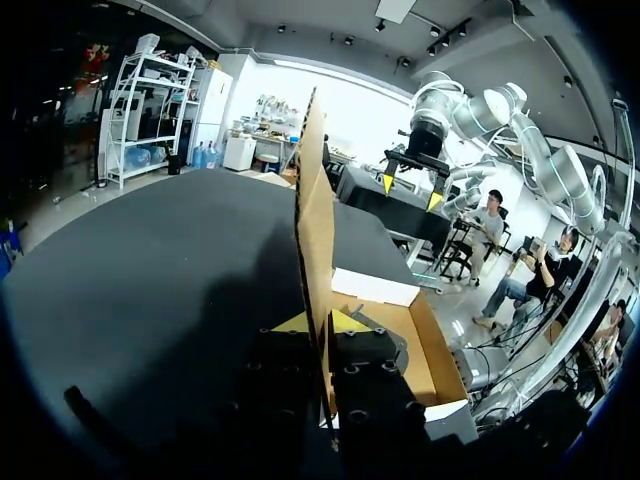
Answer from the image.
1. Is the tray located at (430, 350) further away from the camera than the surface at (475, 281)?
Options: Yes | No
No
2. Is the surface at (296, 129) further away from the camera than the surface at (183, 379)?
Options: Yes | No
Yes
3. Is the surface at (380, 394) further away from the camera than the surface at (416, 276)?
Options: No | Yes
No
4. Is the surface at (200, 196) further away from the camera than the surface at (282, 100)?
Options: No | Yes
No
